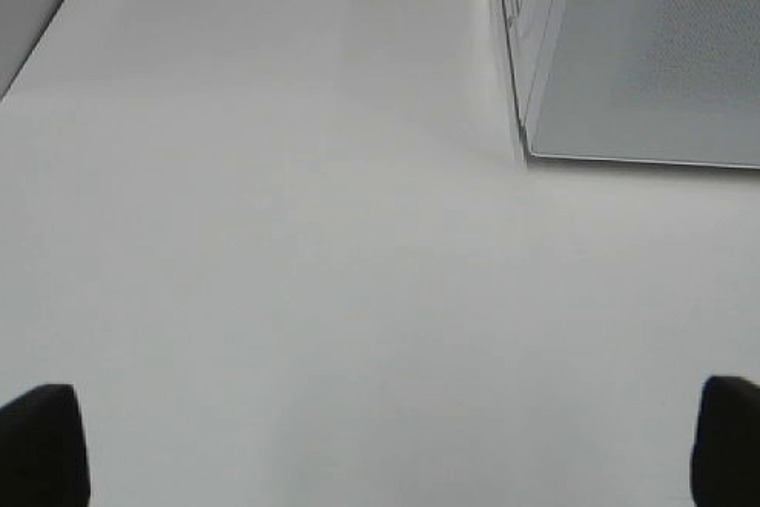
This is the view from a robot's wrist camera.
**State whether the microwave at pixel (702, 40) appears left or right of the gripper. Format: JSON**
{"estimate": "right"}

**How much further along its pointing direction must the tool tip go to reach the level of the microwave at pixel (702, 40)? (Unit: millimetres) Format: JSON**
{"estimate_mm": 371}

